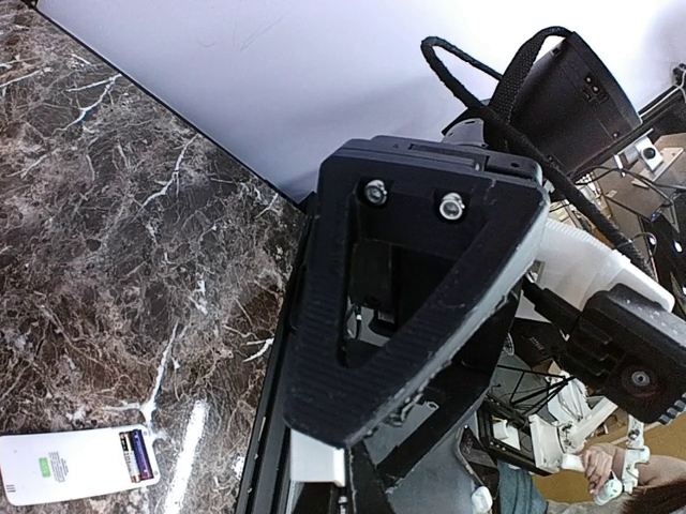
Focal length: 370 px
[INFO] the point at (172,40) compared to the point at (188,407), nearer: the point at (188,407)
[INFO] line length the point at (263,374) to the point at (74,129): 39 cm
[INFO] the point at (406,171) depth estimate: 9 cm
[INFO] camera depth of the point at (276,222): 57 cm
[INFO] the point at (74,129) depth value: 37 cm
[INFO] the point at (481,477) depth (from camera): 59 cm
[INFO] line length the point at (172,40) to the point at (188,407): 57 cm
